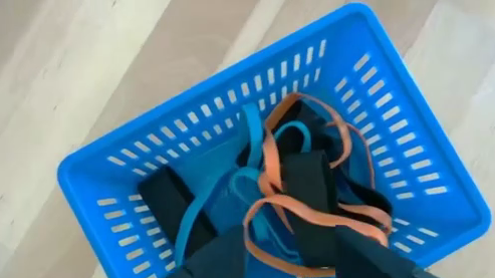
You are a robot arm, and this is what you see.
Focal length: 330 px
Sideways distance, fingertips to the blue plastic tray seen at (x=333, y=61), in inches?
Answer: 1.1 in to the right
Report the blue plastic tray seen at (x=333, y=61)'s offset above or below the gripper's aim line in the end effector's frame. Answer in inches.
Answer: 2.3 in up
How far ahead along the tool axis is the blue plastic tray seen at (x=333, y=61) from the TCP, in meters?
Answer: 0.084 m
